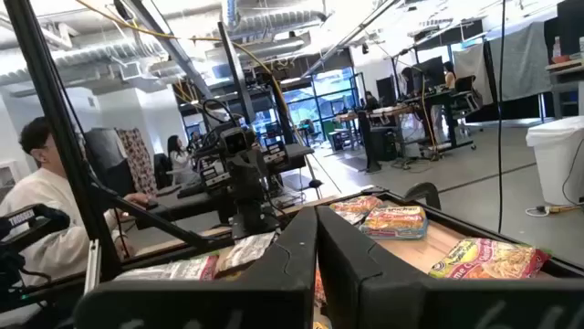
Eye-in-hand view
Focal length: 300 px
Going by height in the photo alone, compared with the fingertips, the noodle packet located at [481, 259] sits lower.
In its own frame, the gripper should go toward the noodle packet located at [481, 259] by 24 cm right and 19 cm down.
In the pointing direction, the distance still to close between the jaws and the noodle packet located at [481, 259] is 22 cm.
